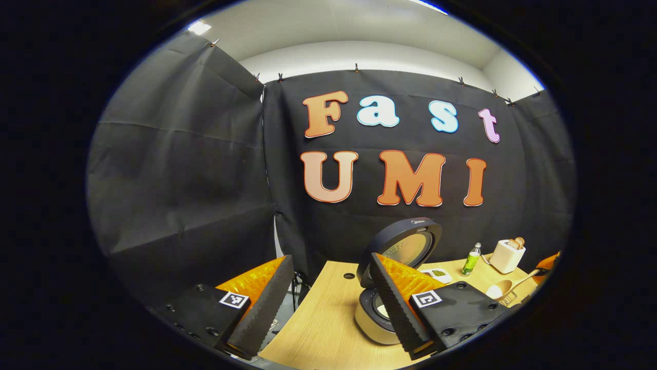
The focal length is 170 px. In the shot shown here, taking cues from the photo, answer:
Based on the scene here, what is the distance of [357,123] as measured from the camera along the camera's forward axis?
81.9cm

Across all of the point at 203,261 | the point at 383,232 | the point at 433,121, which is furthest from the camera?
the point at 433,121

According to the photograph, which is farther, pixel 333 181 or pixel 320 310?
pixel 333 181

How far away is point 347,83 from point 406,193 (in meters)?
0.805

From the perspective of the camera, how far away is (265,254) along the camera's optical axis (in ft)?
2.715

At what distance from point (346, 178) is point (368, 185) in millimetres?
122

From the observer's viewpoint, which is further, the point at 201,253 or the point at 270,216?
the point at 270,216

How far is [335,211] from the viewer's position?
87.1 cm

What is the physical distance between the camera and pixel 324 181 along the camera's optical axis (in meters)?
0.871

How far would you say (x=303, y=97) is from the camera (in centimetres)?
85.9

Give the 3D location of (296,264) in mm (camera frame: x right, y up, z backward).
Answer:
(-233, -618, -1014)

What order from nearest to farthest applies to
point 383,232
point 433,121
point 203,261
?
point 383,232, point 203,261, point 433,121

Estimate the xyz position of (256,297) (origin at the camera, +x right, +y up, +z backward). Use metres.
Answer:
(-0.045, -0.076, -0.070)

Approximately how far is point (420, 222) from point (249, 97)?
3.511 feet

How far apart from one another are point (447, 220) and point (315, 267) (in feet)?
3.018

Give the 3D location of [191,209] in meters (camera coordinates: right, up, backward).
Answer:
(-0.495, -0.093, -0.427)

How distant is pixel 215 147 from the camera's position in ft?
1.833

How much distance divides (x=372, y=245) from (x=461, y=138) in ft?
2.902

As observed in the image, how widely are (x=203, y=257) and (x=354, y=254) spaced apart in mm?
769

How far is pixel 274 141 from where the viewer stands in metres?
0.913

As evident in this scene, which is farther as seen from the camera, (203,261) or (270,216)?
(270,216)

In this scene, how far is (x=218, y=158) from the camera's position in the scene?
0.583 meters

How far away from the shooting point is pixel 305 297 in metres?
0.505
